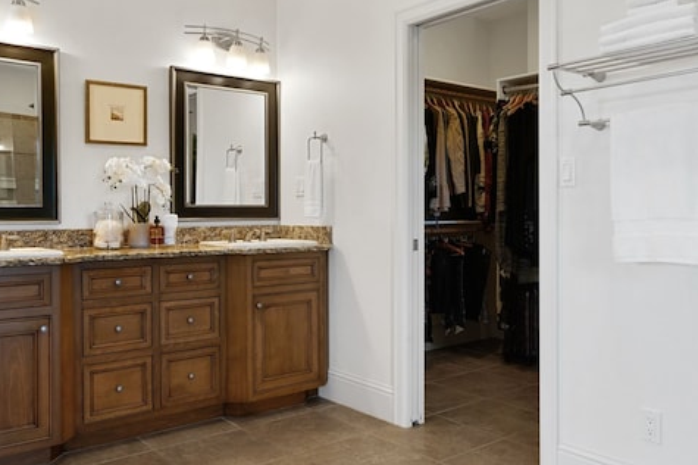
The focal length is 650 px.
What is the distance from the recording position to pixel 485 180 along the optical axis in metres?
4.91

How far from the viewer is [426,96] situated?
4663 millimetres

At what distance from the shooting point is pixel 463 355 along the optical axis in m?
4.91

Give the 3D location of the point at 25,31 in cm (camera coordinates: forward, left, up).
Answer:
(323, 163, 101)

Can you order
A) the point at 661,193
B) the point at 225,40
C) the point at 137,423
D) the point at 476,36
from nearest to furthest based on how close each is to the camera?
the point at 661,193
the point at 137,423
the point at 225,40
the point at 476,36

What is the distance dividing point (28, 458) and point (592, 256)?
250 centimetres

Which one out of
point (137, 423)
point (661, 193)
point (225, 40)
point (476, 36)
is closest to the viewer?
point (661, 193)

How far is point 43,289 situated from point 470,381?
2.61 meters

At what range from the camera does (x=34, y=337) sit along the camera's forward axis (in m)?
2.77

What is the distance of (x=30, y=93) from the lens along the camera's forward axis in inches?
130

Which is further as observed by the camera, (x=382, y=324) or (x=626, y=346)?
(x=382, y=324)

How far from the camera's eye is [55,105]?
3357 millimetres

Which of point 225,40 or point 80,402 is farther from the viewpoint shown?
point 225,40

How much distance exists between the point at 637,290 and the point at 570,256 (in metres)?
0.29

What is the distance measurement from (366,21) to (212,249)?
1.49 meters

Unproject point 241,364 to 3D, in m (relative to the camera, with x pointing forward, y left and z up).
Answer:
(3.44, 0.57, -0.69)

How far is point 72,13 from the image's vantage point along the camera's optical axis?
3426mm

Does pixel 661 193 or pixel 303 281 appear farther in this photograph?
pixel 303 281

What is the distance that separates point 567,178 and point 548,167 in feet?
0.34

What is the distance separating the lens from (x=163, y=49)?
12.3ft

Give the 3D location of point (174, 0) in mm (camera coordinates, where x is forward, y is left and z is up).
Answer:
(3785, 1033, 1368)

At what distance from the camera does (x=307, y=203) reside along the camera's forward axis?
12.4 ft

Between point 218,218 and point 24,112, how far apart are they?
4.00 feet
